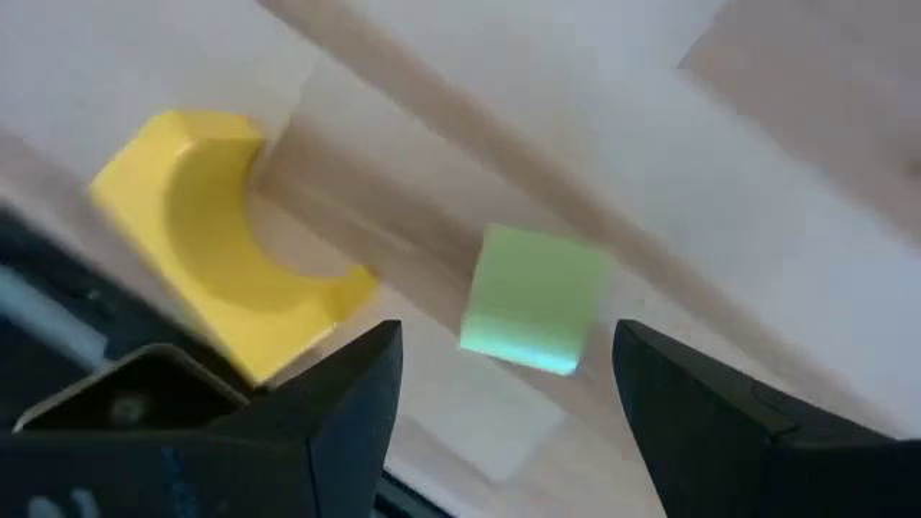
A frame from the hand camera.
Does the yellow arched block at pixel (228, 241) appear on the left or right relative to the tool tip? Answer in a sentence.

Measured against the claw, the yellow arched block at pixel (228, 241) lies left.

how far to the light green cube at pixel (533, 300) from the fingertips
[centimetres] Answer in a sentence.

From the fingertips, the distance to the light green cube at pixel (533, 300) comes to 1.3 cm.

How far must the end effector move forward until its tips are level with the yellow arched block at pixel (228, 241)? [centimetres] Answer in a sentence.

Moving straight along its axis, the tool tip reaches the level of the yellow arched block at pixel (228, 241) after 2.6 cm.

